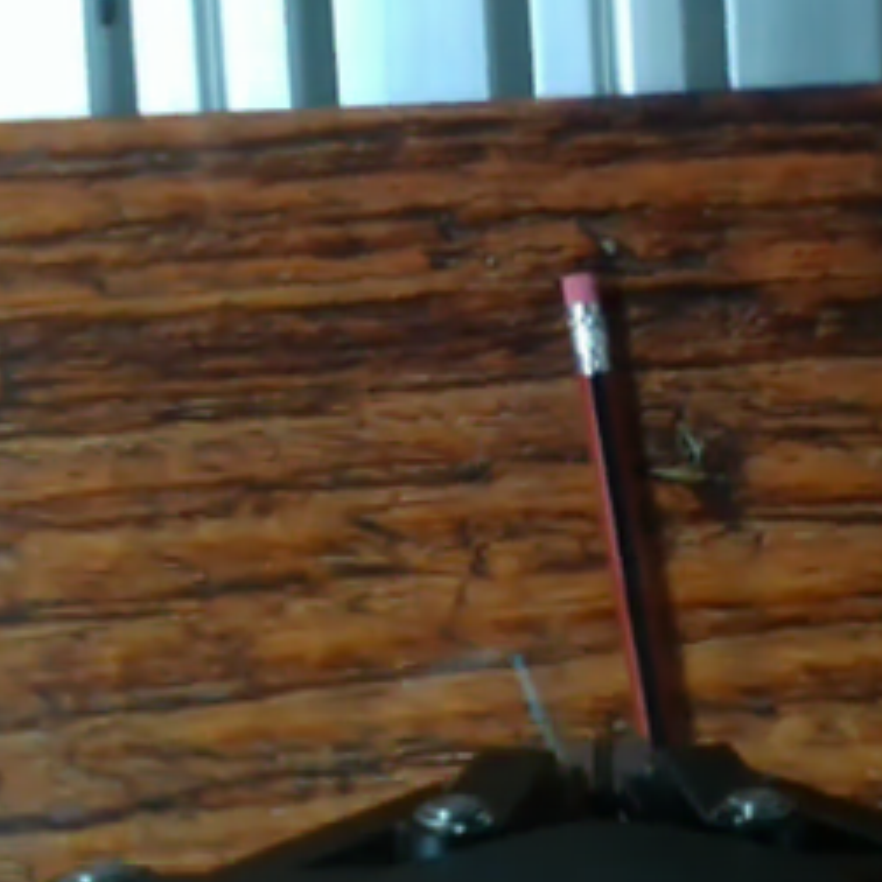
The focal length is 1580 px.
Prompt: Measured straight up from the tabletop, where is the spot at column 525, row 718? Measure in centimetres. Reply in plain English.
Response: It's 0.0 cm up.

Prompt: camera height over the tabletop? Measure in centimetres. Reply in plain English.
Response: It's 31.9 cm up.

